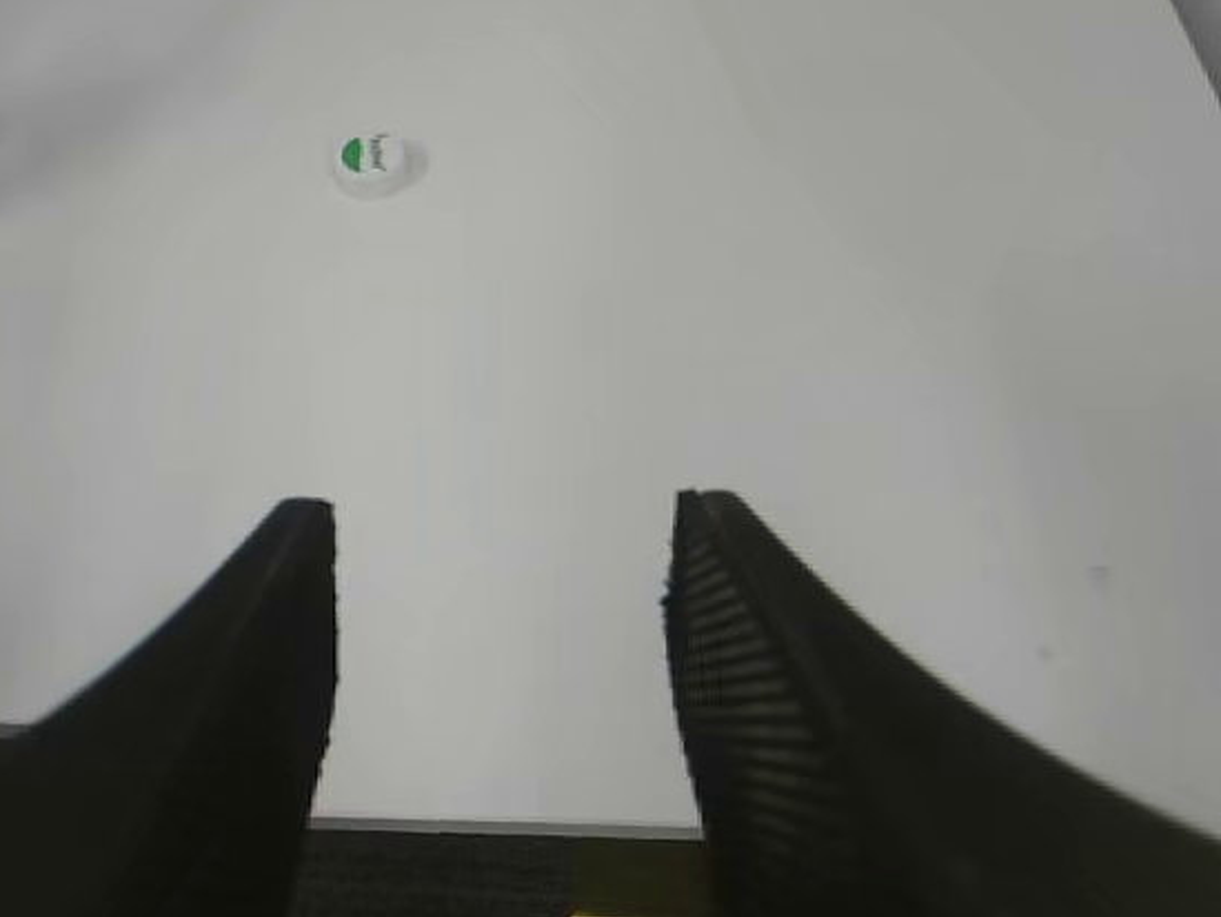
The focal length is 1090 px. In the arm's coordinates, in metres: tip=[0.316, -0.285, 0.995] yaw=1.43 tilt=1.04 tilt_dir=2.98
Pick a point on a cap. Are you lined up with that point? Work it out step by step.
Cap: pixel (374, 156)
Going straight down, the gripper lands at: (469, 903)
Gap right in the image ~ -0.043 m
Gap up in the image ~ 0.284 m
Image right, in the arm's axes = (cos(yaw), sin(yaw)) = (cos(1.43), sin(1.43)) = (0.140, 0.990)
Image up, in the arm's axes = (-sin(yaw), cos(yaw)) = (-0.990, 0.140)
Move = gap right * image right + gap up * image up = -0.043 * (0.140, 0.990) + 0.284 * (-0.990, 0.140) = (-0.287, -0.003) m
Goal = tip + move = (0.316, -0.285) + (-0.287, -0.003) = (0.029, -0.288) m
Distance to move = sqrt((-0.287)**2 + (-0.003)**2) = 0.287 m
Lined up (within 0.02 m)? 0.287 >= 0.02, so no
